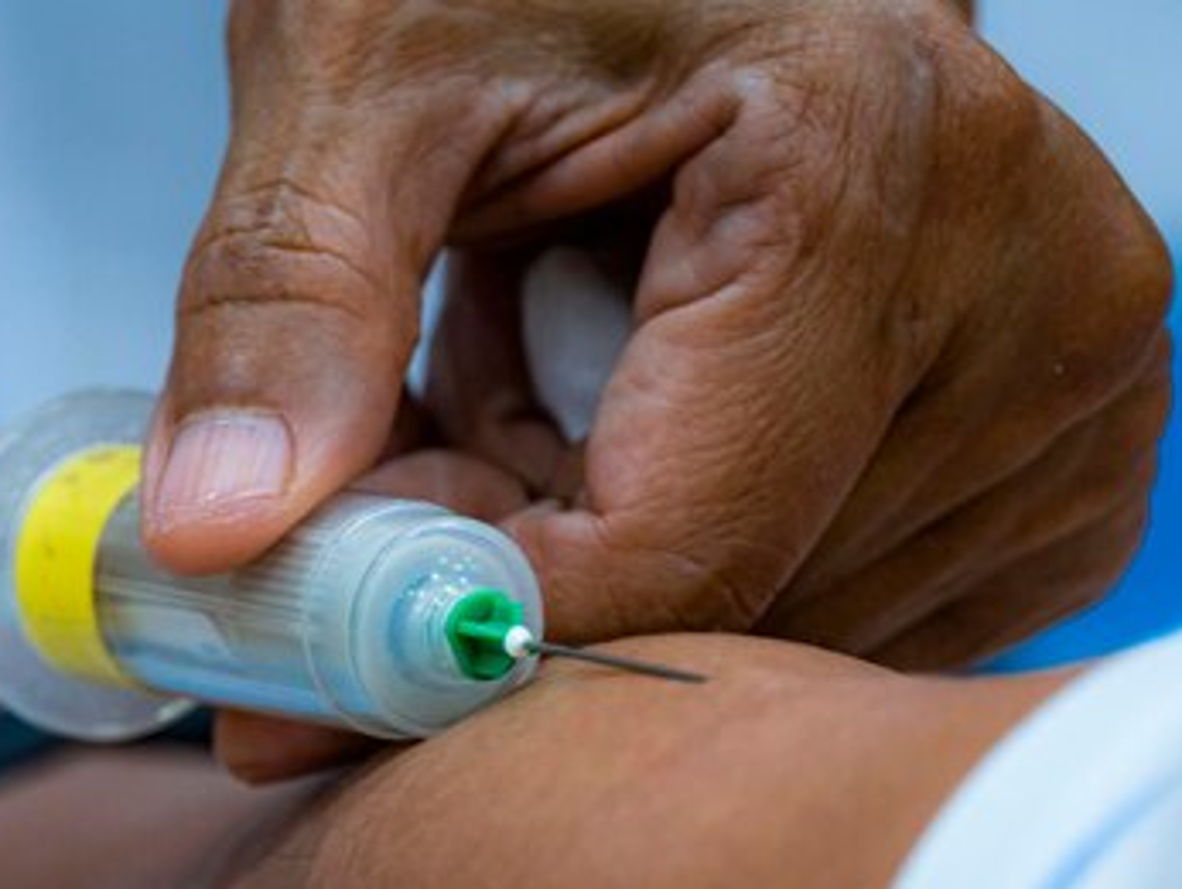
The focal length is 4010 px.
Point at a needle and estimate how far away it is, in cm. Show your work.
Pixel: (596, 658)
Edge pixels: (507, 641), (702, 678)
Size in pixels = √((702 - 507)² + (678 - 641)²) = 198 px
True size ≈ 1.7 cm
Distance from the camera = focal length × true size / size in pixels = 4010 × 1.7 / 198 = 34.4 cm
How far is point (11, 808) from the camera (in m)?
0.501
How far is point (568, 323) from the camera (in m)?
0.411
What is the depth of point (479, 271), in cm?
43.0
